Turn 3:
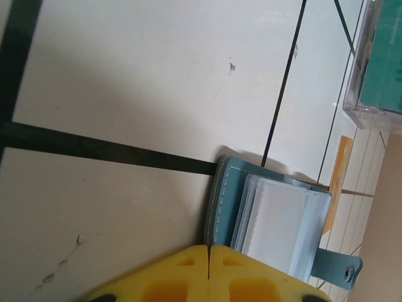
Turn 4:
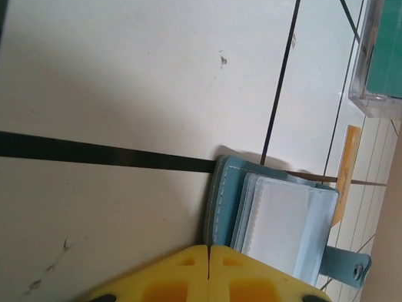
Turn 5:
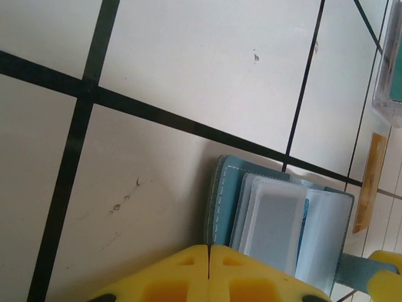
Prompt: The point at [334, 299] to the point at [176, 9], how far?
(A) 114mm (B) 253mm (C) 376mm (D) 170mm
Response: (B)

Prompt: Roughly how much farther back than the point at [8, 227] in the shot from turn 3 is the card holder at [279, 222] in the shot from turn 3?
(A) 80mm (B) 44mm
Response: (A)

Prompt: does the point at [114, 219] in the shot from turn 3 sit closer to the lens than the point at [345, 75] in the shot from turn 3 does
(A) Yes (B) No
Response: (A)

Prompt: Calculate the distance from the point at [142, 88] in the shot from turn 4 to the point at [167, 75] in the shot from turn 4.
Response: 8mm

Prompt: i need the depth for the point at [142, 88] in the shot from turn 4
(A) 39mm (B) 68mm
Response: (B)

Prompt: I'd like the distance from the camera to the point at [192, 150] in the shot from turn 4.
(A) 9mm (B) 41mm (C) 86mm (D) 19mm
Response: (C)

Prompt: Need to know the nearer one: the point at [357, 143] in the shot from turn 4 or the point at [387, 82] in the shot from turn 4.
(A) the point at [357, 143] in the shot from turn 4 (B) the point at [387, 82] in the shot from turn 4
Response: (B)

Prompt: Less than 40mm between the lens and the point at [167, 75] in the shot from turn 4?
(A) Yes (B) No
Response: (B)

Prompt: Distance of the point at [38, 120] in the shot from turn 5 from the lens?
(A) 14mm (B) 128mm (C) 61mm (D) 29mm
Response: (C)

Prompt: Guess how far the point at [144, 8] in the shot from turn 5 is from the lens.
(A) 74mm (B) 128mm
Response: (A)

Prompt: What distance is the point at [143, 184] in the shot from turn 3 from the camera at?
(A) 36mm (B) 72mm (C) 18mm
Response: (B)

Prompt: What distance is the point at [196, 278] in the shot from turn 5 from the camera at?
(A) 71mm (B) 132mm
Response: (A)

